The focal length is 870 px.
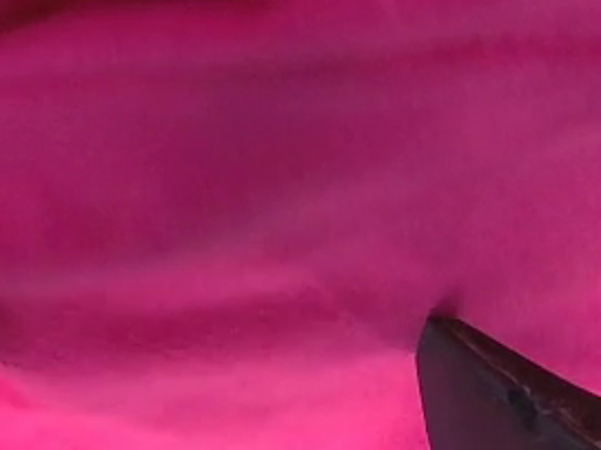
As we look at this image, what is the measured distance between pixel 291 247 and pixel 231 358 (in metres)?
0.03

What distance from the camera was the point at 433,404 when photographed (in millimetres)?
145

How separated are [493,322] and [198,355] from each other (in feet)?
0.16

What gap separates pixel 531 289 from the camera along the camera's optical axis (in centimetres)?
13.8

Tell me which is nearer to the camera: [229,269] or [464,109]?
[464,109]

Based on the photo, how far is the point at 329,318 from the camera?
0.14 meters

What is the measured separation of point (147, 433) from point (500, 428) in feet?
0.25

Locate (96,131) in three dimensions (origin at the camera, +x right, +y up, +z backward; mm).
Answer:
(-27, 12, -112)

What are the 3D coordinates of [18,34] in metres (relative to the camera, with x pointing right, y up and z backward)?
(-0.036, 0.024, -0.107)

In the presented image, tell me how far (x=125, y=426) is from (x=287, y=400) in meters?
0.03

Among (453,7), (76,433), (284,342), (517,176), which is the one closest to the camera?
(453,7)

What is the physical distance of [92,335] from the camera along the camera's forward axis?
143 mm

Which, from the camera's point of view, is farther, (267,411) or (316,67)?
(267,411)

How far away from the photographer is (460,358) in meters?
0.13

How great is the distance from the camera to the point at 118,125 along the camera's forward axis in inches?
4.38

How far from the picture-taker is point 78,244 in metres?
0.12

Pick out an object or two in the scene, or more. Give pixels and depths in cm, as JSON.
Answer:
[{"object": "red t-shirt", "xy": [236, 87], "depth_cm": 10.7}]

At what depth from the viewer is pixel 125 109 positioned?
11.0cm
